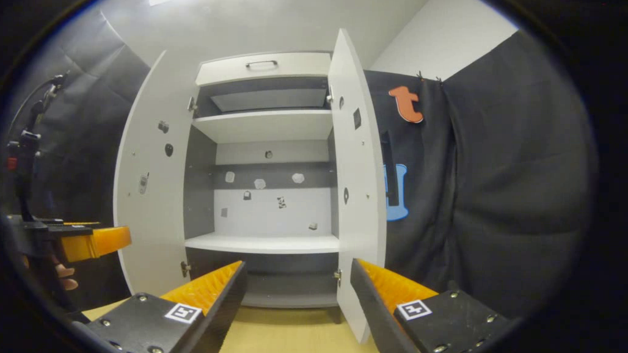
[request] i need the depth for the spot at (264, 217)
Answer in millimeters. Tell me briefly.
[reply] Roughly 729 millimeters from the viewpoint.
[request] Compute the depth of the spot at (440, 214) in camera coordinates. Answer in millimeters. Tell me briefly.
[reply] Depth: 836 millimeters.
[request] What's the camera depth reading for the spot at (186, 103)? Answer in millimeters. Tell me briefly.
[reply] It's 484 millimeters away.
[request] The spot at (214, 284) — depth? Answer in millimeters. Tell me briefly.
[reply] It's roughly 98 millimeters from the lens.
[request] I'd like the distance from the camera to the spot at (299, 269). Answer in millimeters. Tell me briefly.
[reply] It's roughly 725 millimeters from the lens.
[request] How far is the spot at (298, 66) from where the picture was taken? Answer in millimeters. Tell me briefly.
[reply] Close to 584 millimeters.
